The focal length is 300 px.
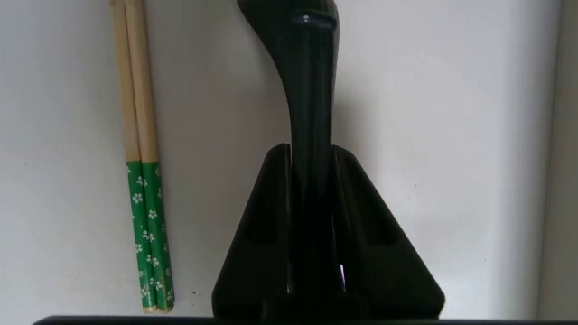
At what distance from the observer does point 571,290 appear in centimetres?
16.6

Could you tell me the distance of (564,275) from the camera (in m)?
0.168
